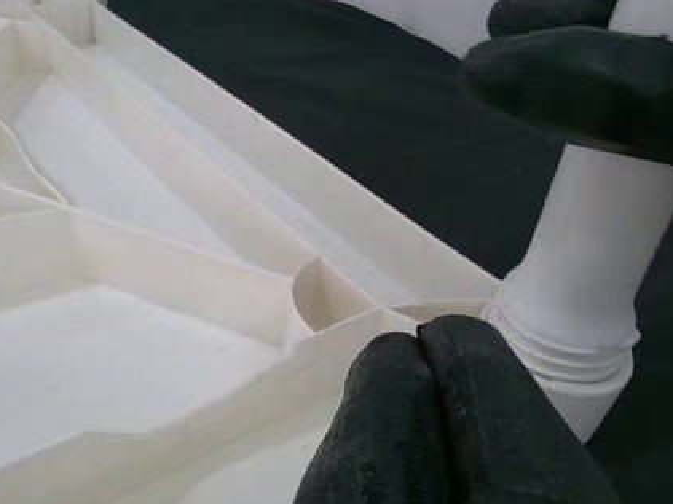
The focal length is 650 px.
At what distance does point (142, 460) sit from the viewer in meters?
0.168

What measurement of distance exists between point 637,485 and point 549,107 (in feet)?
0.499

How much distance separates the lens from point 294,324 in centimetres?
19.6

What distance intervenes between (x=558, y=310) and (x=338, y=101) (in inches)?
14.69

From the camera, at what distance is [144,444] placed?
0.167m

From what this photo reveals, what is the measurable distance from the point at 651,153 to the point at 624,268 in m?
0.038

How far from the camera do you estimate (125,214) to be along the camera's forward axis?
0.284 m

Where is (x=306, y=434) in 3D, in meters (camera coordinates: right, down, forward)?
(-0.009, 0.054, 0.192)

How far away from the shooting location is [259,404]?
0.611ft

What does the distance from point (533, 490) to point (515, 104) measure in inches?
4.21

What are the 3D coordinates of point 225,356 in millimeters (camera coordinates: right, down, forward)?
(-37, 35, 219)

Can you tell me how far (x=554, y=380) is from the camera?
184 mm

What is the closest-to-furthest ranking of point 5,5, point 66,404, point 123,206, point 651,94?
point 651,94 < point 66,404 < point 123,206 < point 5,5

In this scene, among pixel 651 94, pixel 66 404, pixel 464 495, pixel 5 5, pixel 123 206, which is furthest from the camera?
pixel 5 5

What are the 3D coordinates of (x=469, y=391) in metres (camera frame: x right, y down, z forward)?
(0.015, 0.016, 0.071)

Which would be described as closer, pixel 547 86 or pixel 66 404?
pixel 547 86

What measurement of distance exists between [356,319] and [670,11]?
0.113 metres

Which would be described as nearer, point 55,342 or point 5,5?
point 55,342

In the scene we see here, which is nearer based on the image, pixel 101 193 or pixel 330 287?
pixel 330 287

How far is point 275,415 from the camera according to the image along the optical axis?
192mm

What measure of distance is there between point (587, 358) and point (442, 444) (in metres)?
0.129

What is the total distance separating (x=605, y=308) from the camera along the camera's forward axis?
0.176m

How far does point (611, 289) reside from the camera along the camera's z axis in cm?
17.2
